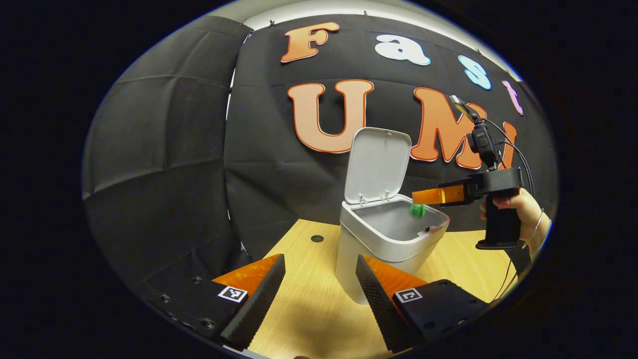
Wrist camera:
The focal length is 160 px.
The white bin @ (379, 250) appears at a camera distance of 9.9 inches.
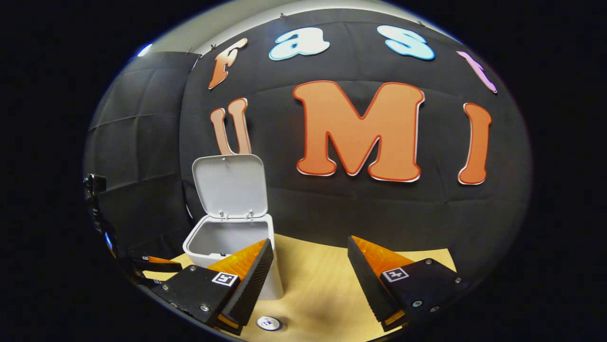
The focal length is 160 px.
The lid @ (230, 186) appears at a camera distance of 17.4 inches.
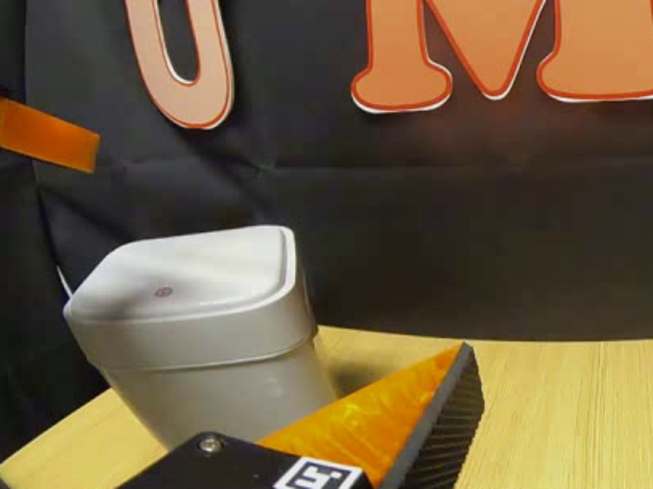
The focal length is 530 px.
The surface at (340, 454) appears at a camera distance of 4.4 inches.
